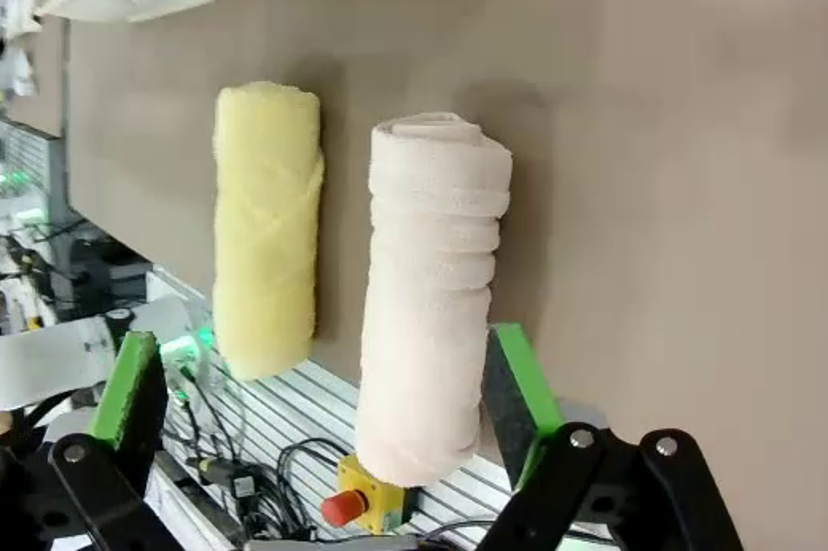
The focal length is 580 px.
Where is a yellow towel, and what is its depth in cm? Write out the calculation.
Location: (266, 152)
Edges: (268, 83), (268, 375)
Apparent span = 375 - 83 = 292 px
True span: about 22.0 cm
Depth = focal length * true span / apparent span = 580 * 22.0 / 292 = 43.7 cm
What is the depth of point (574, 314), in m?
0.300
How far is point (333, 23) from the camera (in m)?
0.427
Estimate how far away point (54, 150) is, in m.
1.792
